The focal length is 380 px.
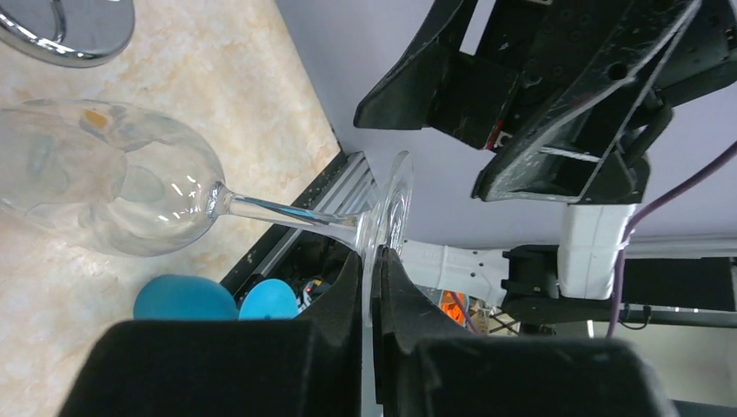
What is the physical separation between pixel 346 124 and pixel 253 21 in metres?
0.288

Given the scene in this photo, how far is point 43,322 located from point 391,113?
373mm

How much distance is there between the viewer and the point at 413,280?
0.541 metres

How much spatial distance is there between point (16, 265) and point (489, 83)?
416mm

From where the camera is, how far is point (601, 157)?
0.602 ft

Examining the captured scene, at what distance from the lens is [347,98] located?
0.783 metres

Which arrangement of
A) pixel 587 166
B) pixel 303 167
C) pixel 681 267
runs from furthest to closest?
1. pixel 681 267
2. pixel 303 167
3. pixel 587 166

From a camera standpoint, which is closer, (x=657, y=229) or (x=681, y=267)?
(x=657, y=229)

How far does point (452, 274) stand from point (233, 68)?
0.440m

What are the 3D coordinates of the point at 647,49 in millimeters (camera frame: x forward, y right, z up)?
(156, 115, 67)

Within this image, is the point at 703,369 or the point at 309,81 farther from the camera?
the point at 703,369

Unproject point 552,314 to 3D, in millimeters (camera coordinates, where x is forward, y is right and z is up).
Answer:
(485, 231, -138)

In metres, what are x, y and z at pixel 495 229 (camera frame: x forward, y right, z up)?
(0.848, 0.274, -0.048)

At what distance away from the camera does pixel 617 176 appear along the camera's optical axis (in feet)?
0.885

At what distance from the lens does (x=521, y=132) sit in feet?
0.519

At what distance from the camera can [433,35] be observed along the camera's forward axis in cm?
20.1

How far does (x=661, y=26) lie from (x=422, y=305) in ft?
0.528

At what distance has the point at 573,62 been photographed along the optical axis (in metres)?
0.185

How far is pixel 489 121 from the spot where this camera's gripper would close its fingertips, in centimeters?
12.3

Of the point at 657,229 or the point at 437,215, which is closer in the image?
the point at 657,229

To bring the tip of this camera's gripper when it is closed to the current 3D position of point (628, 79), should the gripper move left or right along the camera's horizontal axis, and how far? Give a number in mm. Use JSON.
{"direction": "right", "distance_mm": 109}

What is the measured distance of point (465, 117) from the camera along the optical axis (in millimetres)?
232

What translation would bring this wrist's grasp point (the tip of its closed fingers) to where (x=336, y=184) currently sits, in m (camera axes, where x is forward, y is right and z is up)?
(0.613, -0.077, 0.068)

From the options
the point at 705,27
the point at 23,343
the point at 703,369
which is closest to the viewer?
the point at 705,27

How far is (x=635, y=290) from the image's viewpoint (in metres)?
0.821

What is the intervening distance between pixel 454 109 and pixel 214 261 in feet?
1.299

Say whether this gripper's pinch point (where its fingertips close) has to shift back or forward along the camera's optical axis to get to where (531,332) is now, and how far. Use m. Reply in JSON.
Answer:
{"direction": "back", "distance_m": 0.115}
